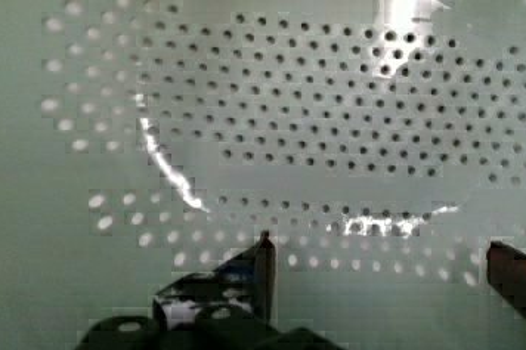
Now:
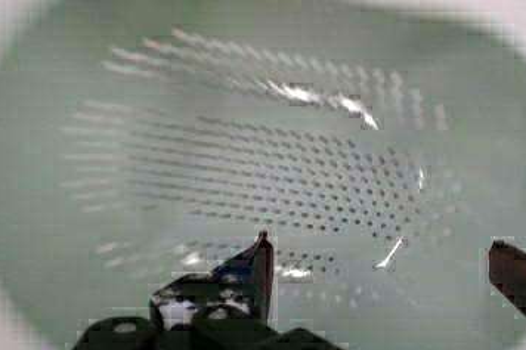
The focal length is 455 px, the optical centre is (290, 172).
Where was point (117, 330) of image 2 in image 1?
on the gripper
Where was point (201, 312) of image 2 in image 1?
on the gripper
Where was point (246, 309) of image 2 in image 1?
on the gripper
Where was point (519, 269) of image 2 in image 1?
on the gripper
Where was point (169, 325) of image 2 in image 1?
on the gripper
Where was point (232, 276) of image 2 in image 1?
on the gripper
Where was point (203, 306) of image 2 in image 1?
on the gripper
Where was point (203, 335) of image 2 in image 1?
on the gripper
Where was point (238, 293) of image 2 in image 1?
on the gripper
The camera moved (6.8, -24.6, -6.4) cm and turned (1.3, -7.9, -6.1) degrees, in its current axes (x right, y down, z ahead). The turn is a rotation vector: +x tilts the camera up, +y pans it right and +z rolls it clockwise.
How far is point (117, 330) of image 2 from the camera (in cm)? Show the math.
In image 1: it moves with the camera, so can't triangulate
Depth by eye ~ 9.6 cm
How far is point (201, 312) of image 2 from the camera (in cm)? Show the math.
In image 1: it moves with the camera, so can't triangulate
Depth by eye ~ 10.4 cm
